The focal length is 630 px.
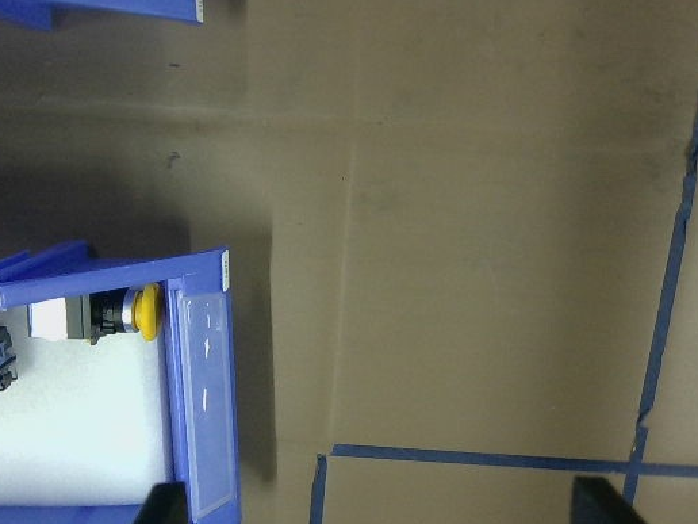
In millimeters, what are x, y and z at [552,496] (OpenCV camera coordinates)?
(157, 181, 485)

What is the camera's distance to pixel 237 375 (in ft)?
1.504

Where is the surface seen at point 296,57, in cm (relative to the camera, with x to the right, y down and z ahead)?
(-3.5, -13.5, 41.4)

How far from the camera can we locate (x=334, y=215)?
43.6 cm

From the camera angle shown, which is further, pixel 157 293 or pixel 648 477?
pixel 648 477

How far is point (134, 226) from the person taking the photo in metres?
0.434

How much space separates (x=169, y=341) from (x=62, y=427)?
120 millimetres

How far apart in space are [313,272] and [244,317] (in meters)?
0.060

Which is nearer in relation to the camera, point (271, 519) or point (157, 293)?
point (157, 293)

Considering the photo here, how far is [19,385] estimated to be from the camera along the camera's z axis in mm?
431

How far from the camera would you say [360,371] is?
18.11 inches

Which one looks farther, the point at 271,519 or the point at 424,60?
the point at 271,519

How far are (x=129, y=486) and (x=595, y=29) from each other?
0.453 m

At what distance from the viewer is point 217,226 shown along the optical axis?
0.436 meters

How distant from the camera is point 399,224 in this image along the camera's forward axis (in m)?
0.439

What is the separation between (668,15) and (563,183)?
0.126m

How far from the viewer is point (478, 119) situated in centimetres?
42.6

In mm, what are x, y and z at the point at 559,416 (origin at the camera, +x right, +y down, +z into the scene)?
(157, 116, 472)

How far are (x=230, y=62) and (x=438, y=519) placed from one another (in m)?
0.371

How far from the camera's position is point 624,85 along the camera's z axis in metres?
0.424

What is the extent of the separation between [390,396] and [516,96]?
0.752ft
